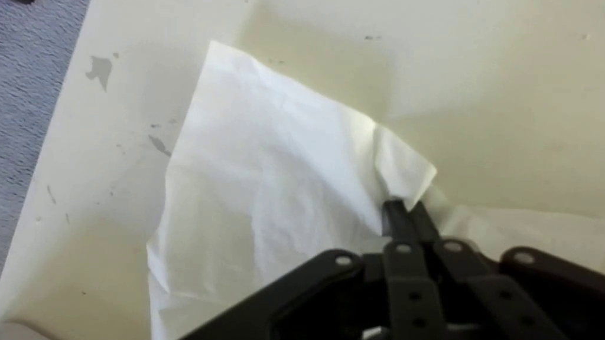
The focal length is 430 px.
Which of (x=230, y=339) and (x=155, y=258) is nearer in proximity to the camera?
(x=230, y=339)

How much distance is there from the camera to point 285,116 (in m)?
0.16

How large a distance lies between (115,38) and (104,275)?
0.10 meters

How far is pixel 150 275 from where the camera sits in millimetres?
178

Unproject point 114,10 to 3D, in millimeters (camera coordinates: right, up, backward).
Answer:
(-71, 61, -170)

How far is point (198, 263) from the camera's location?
0.577ft

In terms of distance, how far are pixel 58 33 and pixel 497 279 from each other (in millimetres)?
1000

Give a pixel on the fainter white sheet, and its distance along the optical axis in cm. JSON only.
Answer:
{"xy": [544, 235], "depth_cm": 16.2}

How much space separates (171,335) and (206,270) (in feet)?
0.10

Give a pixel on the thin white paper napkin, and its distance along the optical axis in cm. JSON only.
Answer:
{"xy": [266, 156], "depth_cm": 16.5}

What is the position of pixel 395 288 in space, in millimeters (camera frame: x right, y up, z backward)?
(22, -28, -99)

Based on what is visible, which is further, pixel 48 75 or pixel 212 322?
pixel 48 75

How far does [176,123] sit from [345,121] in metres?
0.07

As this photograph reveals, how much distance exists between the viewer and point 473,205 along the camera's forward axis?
0.536 feet

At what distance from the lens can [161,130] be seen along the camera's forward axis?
17.5cm

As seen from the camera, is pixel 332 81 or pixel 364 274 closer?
pixel 364 274

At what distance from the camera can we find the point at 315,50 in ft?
0.53

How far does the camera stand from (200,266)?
17.6 centimetres

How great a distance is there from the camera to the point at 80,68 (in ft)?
0.58
